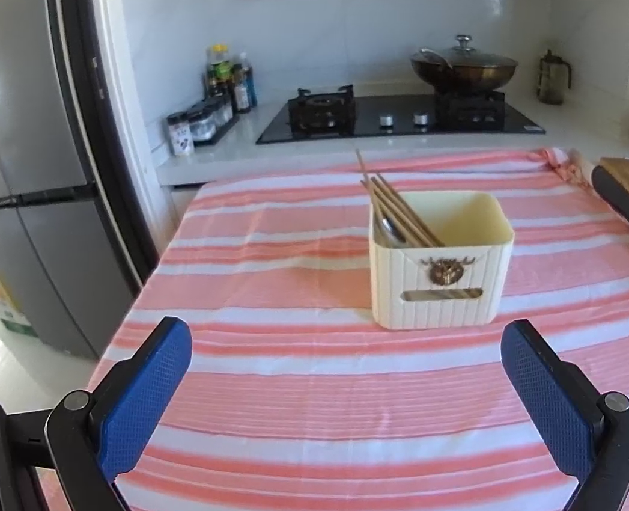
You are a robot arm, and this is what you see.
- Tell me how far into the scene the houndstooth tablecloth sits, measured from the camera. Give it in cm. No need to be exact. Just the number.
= Not in this picture
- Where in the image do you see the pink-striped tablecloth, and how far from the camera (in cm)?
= (x=348, y=395), 38 centimeters
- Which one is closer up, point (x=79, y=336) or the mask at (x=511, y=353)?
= Not found
